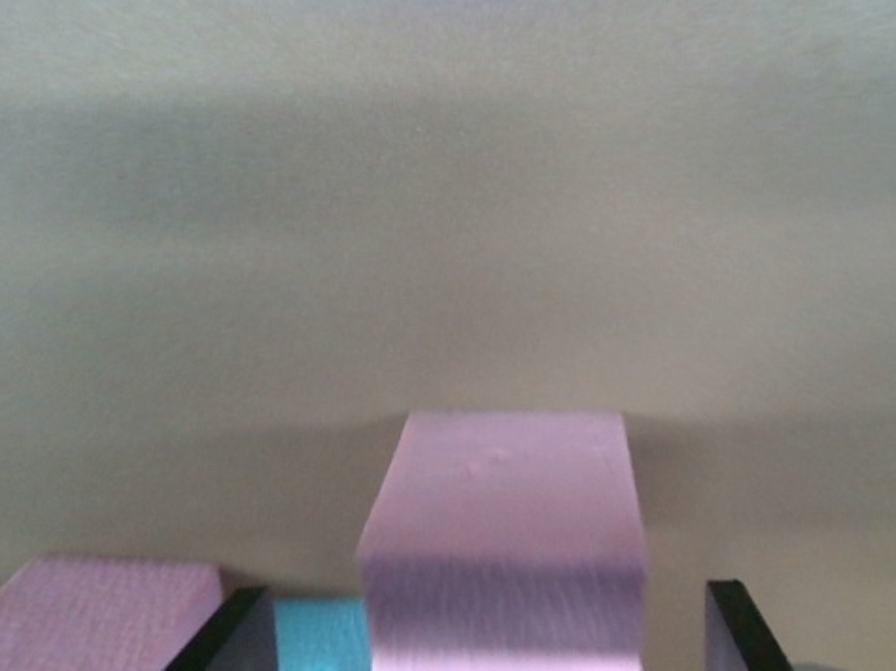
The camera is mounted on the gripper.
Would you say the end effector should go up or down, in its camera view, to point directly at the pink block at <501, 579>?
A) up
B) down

A

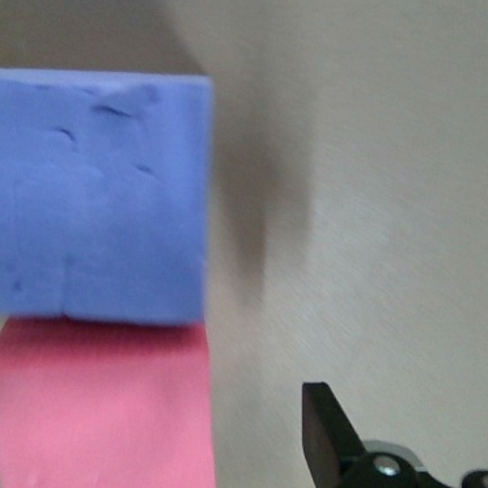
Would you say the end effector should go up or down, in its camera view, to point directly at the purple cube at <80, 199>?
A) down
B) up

B

